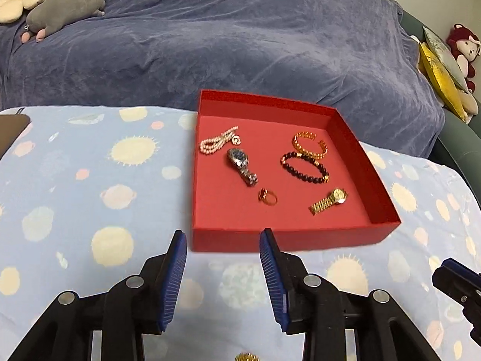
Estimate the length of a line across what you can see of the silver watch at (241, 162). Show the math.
True size: about 5.6 cm
Edge pixels: (231, 148), (256, 183)
Size in the image = sqrt((256 - 231)^2 + (183 - 148)^2) = 43 px
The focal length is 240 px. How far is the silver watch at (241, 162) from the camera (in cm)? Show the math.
Depth = focal length * true size / size in the image = 240 * 5.6 / 43 = 31.3 cm
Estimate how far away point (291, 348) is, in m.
0.168
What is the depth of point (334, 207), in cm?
28.7
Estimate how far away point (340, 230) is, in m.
0.210
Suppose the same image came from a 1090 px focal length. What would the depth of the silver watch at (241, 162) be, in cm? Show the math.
Depth = focal length * true size / size in the image = 1090 * 5.6 / 43 = 142.0 cm
